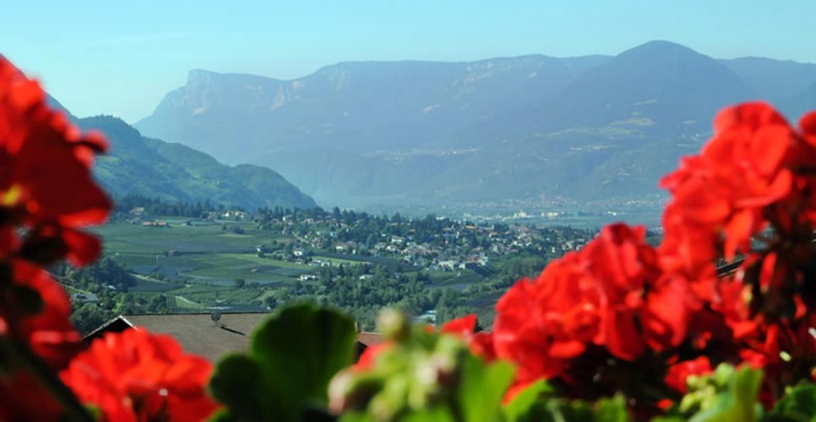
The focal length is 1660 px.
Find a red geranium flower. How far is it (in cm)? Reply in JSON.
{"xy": [729, 183], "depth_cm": 88.1}
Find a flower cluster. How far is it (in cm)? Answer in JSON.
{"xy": [593, 307], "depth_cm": 88.2}
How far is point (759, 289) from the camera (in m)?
0.882
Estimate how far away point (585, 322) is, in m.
0.882
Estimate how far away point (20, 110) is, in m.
0.875
